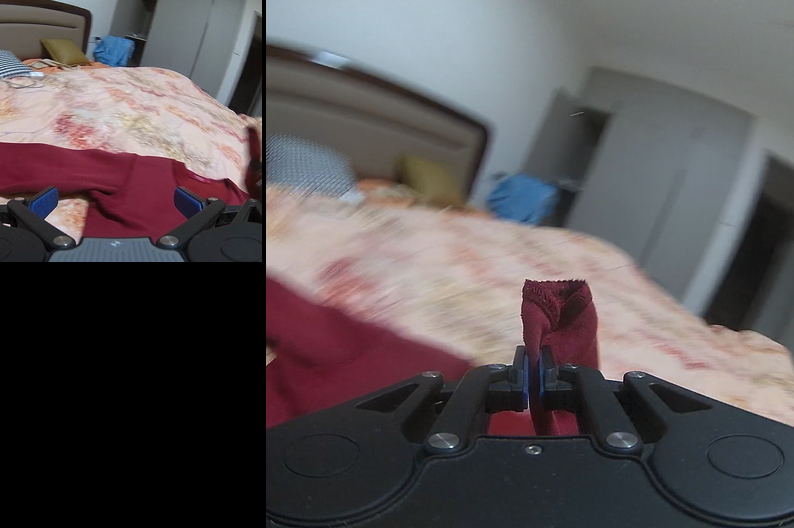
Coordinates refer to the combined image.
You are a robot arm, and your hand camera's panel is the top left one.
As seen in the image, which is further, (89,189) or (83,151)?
(83,151)

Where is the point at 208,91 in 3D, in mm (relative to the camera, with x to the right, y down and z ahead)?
(1167, -599, 2517)

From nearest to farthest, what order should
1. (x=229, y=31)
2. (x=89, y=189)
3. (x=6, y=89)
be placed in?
(x=89, y=189), (x=6, y=89), (x=229, y=31)

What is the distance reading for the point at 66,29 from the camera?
1.49 m

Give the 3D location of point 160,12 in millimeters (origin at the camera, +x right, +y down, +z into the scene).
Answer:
(496, -1849, 2384)

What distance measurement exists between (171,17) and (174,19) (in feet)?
0.17

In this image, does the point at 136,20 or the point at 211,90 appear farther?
the point at 136,20

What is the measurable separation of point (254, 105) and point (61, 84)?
413.8cm

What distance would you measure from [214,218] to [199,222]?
12mm

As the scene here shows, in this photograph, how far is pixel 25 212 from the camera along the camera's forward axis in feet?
0.23

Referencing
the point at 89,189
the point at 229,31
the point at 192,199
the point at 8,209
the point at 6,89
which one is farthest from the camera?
the point at 229,31

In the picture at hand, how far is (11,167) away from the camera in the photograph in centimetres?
26.2

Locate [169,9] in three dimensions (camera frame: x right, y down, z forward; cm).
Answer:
(62.4, -189.1, 230.9)

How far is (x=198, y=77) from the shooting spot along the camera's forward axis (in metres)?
2.51

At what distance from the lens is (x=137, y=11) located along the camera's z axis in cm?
273.2

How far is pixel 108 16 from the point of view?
7.368ft

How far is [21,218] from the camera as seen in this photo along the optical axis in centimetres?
6.6

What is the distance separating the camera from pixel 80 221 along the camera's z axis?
0.763 ft

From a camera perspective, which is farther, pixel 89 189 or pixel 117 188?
pixel 117 188

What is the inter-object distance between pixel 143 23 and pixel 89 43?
4.880ft

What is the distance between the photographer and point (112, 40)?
91.65 inches

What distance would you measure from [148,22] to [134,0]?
0.65 m

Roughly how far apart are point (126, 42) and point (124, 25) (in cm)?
57.9
